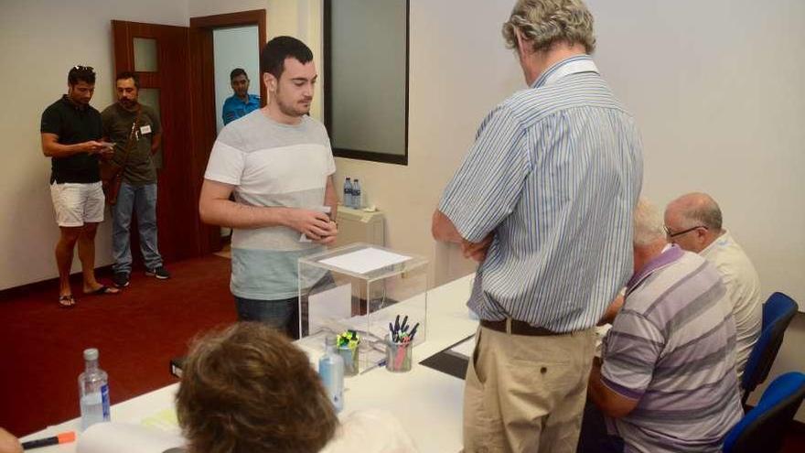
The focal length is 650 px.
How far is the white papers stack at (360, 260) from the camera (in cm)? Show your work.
Endpoints: (319, 262), (411, 257)
True size ≈ 31.2 cm
Size in the image = sqrt((411 - 319)^2 + (262 - 257)^2) = 92 px
Depth = focal length * true size / size in the image = 650 * 31.2 / 92 = 220.4 cm
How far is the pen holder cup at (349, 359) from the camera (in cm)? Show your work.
Endpoints: (348, 348), (348, 376)
True size ≈ 8.6 cm
Size in the image = 376 - 348 = 28 px
Depth = focal length * true size / size in the image = 650 * 8.6 / 28 = 199.6 cm
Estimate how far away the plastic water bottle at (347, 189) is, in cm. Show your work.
Endpoints: (348, 176), (346, 206)
True size ≈ 22.9 cm
Size in the image = sqrt((348 - 346)^2 + (206 - 176)^2) = 30 px
Depth = focal length * true size / size in the image = 650 * 22.9 / 30 = 496.2 cm
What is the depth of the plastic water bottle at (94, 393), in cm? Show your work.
Endpoints: (92, 347), (96, 423)
True size ≈ 18.8 cm
Size in the image = sqrt((96 - 92)^2 + (423 - 347)^2) = 76 px
Depth = focal length * true size / size in the image = 650 * 18.8 / 76 = 160.8 cm
